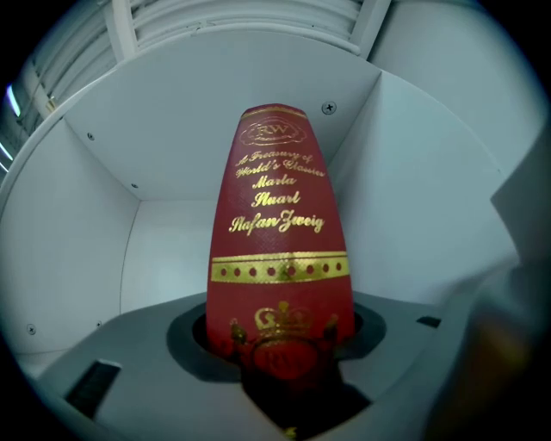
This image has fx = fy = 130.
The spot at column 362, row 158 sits 11 cm from the camera.
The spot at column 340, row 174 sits 15 cm from the camera.
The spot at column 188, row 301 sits 7 cm from the camera.
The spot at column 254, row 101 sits 9 cm from the camera.
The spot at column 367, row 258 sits 11 cm from the camera.
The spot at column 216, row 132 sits 12 cm from the camera.
